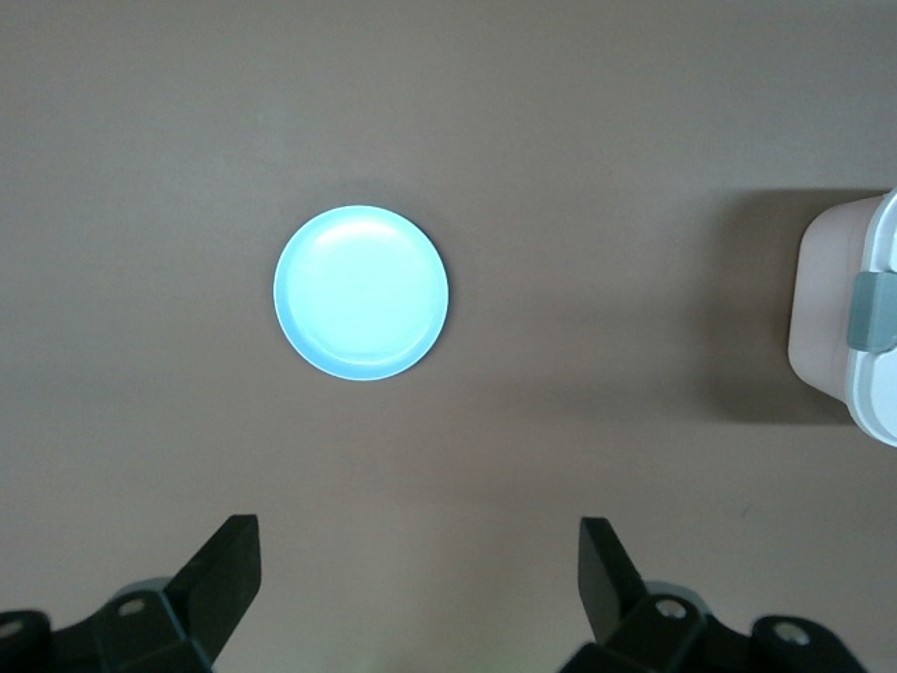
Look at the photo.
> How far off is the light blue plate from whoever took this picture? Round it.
59 centimetres
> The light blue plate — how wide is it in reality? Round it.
19 centimetres
